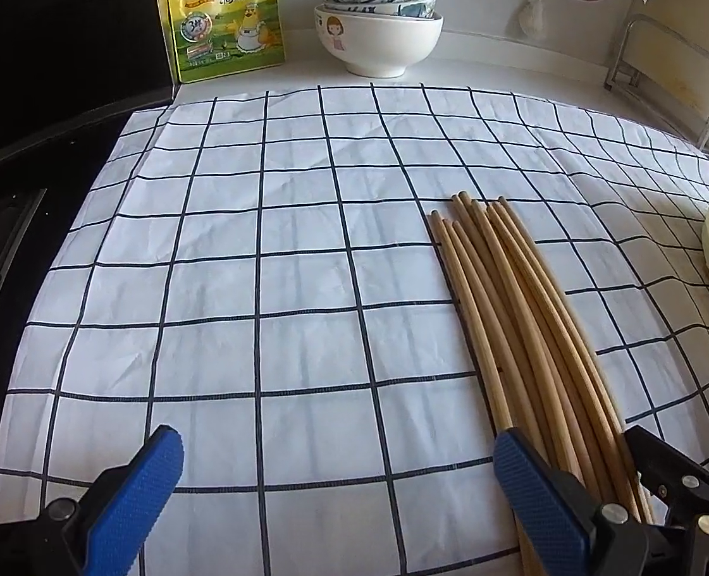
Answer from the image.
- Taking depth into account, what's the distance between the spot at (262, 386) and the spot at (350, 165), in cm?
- About 16.6 cm.
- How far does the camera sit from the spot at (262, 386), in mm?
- About 153 mm.
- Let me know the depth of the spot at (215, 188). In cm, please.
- About 23.4 cm.
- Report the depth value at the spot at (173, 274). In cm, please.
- About 18.7 cm.
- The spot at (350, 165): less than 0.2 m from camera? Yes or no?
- No.
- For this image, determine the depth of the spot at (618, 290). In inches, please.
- About 7.8 in.
